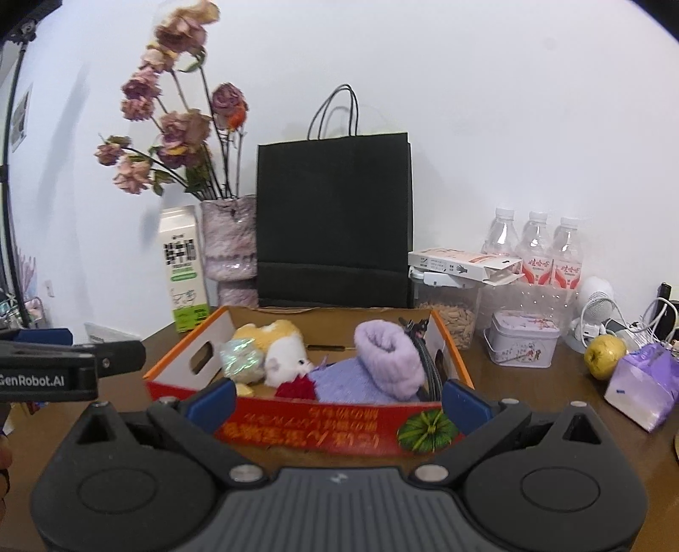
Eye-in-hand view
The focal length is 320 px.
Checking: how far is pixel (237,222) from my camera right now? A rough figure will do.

500 mm

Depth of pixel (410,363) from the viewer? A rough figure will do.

288 mm

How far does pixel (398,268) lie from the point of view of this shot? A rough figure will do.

442 mm

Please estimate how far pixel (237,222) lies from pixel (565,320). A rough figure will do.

599 mm

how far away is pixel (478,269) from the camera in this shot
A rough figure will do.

386 mm

